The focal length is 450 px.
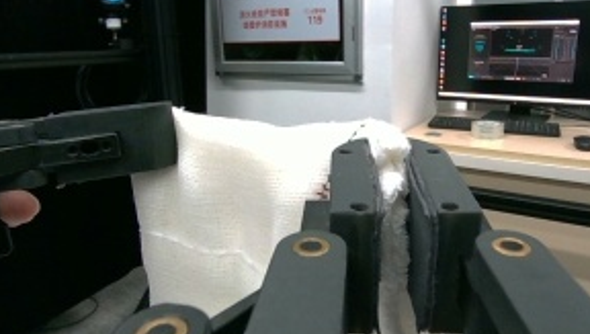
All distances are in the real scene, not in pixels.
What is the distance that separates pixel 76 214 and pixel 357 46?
1.17 metres

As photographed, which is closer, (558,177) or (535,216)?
(535,216)

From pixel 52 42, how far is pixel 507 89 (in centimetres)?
150.0

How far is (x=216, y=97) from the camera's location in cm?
180.2

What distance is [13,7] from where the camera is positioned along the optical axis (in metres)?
1.30

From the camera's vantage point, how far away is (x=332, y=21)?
1410 millimetres

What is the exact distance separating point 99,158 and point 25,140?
0.02 metres

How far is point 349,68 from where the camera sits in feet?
4.64

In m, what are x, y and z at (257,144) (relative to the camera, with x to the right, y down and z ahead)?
(-0.012, -0.008, 0.152)

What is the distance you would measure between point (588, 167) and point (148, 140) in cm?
122.7

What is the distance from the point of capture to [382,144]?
102mm

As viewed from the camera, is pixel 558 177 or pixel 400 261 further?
pixel 558 177

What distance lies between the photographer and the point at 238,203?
0.16 m

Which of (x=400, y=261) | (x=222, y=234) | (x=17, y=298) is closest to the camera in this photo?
(x=400, y=261)

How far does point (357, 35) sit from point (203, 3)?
1.948 ft

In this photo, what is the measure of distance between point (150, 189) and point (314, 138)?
7.5 cm

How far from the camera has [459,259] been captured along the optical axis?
0.08 metres

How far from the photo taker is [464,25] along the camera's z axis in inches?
62.17

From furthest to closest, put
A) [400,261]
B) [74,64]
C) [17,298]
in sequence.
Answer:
[17,298]
[74,64]
[400,261]

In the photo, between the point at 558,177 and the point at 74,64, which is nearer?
the point at 558,177

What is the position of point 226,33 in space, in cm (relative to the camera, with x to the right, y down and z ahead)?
(-25.2, -50.0, 168.4)

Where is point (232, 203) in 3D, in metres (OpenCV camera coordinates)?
(-0.022, 0.013, 0.163)

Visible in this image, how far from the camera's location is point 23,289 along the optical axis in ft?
5.26
